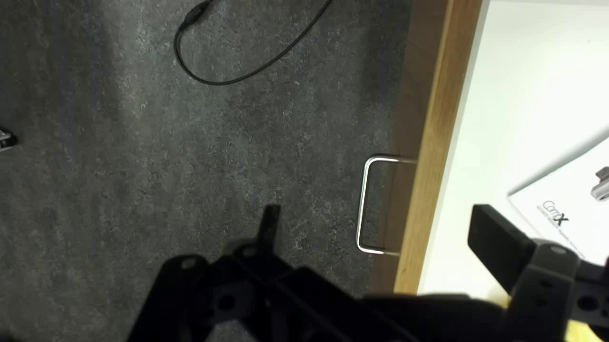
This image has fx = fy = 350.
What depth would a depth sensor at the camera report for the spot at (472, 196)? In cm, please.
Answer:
About 36.0 centimeters.
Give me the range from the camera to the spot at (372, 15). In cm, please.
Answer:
About 96.0 centimeters.
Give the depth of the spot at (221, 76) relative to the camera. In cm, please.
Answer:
About 110.6 centimeters.
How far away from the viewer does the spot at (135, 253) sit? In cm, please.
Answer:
About 149.8 centimeters.
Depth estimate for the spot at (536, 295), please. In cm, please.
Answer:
About 8.7 centimeters.
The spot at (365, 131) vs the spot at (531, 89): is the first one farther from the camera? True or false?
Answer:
True.
